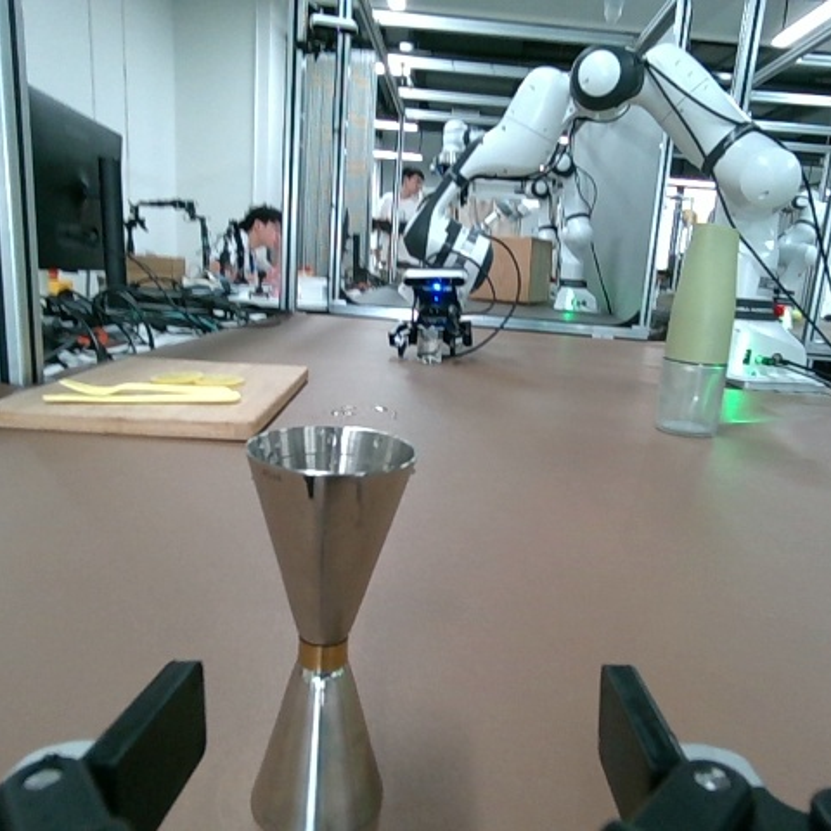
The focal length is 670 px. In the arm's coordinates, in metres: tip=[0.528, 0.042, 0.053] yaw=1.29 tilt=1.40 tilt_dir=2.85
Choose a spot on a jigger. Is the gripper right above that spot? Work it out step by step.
Jigger: pixel (322, 608)
Spot straight below the gripper: below the picture
Error right in the picture ~ -0.025 m
Error up in the picture ~ 0.028 m
Picture right, in the arm's axes = (cos(yaw), sin(yaw)) = (cos(1.29), sin(1.29)) = (0.277, 0.961)
Picture up, in the arm's axes = (-sin(yaw), cos(yaw)) = (-0.961, 0.277)
Move = error right * picture right + error up * picture up = -0.025 * (0.277, 0.961) + 0.028 * (-0.961, 0.277) = (-0.034, -0.016) m
Target = tip + move = (0.528, 0.042) + (-0.034, -0.016) = (0.494, 0.026) m
Length of the move = sqrt((-0.034)**2 + (-0.016)**2) = 0.038 m
Lined up (within 0.02 m)? 0.038 >= 0.02, so no
